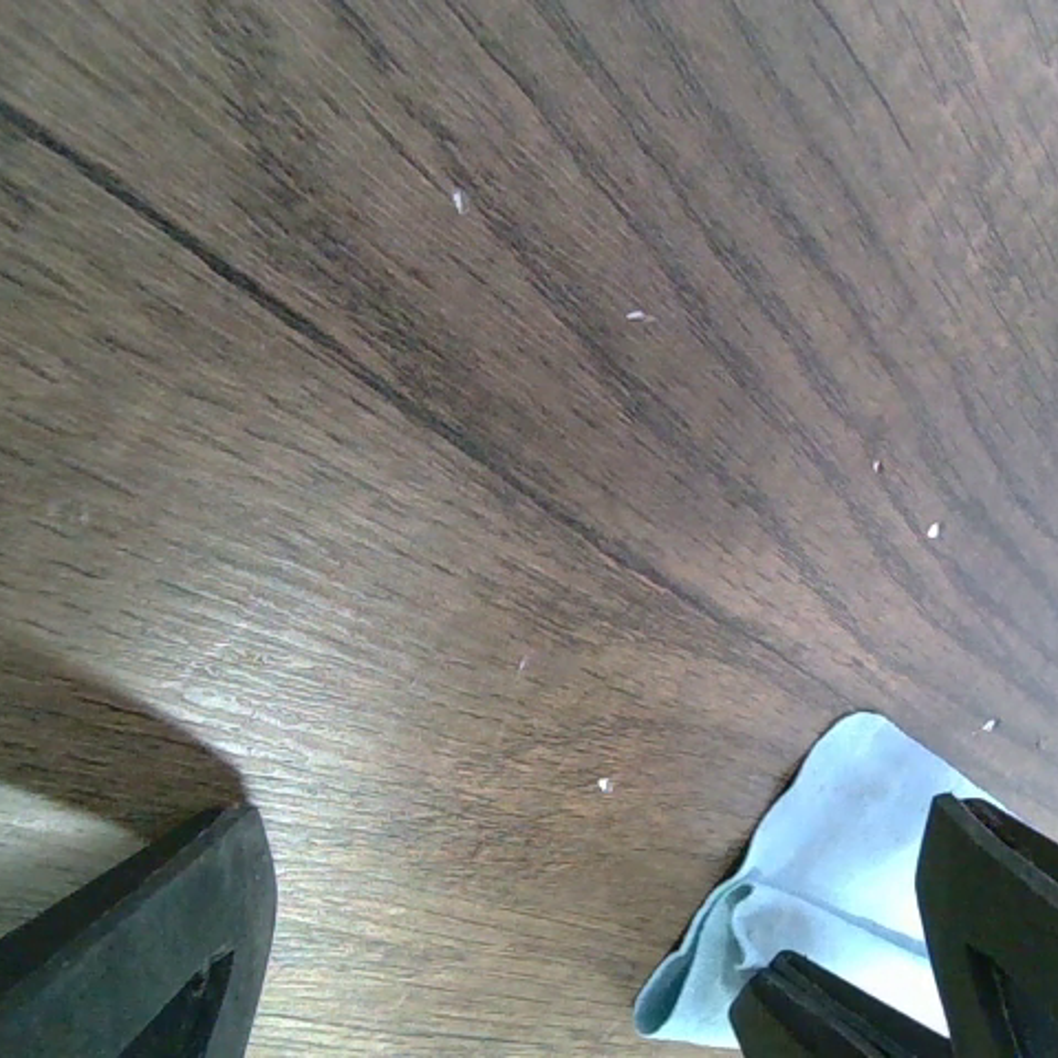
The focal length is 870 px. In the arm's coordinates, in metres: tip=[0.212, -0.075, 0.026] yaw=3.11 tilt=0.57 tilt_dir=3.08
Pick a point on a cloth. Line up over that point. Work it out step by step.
Cloth: at (825, 882)
Going straight down, the gripper lands at: (501, 740)
Error right in the picture ≈ 0.070 m
Error up in the picture ≈ -0.070 m
Picture right, in the arm's axes = (cos(yaw), sin(yaw)) = (cos(3.11), sin(3.11)) = (-1.000, 0.032)
Picture up, in the arm's axes = (-sin(yaw), cos(yaw)) = (-0.032, -1.000)
Move = error right × picture right + error up × picture up = 0.070 × (-1.000, 0.032) + (-0.070) × (-0.032, -1.000) = (-0.068, 0.072) m
Target = tip + move = (0.212, -0.075) + (-0.068, 0.072) = (0.144, -0.003) m
Distance to move = √((-0.068)² + 0.072²) = 0.099 m
Lined up before the move (within 0.02 m)? 0.099 ≥ 0.02, so no
